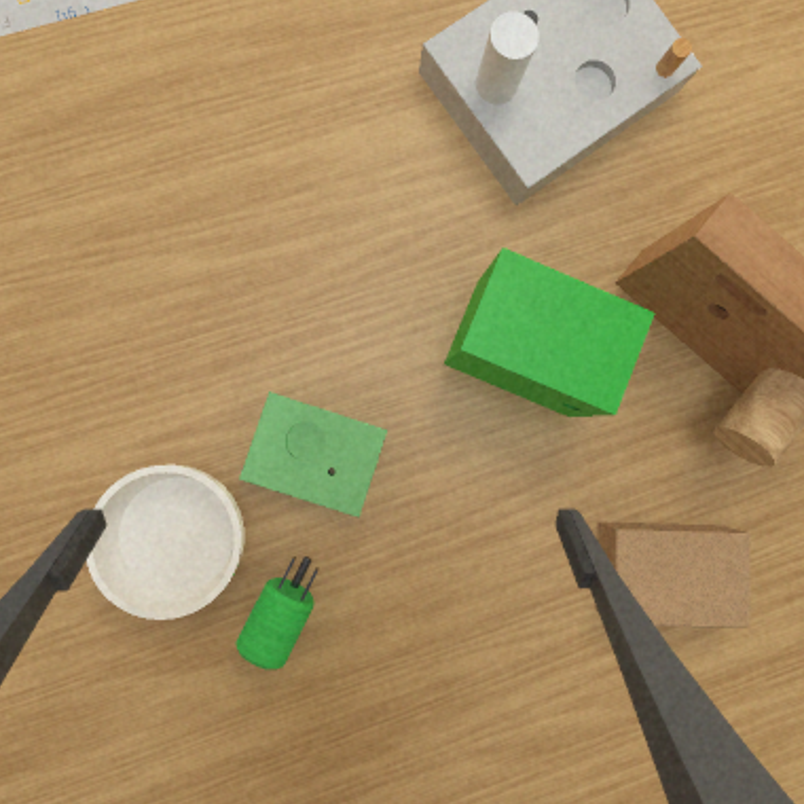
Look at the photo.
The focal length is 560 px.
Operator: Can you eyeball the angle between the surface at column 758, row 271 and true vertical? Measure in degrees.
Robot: 89 degrees
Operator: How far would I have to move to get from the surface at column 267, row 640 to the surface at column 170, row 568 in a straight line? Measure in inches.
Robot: 3 in
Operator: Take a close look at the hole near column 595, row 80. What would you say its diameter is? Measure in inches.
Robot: 1 in
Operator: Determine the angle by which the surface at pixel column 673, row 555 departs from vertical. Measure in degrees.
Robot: 90 degrees
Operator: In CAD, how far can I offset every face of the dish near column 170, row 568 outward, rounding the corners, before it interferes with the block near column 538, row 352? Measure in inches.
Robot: 5 in
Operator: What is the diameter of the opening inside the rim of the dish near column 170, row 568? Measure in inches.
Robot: 3 in
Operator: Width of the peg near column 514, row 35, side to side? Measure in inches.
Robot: 1 in
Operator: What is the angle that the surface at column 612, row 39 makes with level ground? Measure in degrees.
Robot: 0 degrees
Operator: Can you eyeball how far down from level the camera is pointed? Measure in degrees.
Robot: 86 degrees
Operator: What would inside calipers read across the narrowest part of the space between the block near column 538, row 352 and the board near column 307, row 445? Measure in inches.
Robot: 2 in
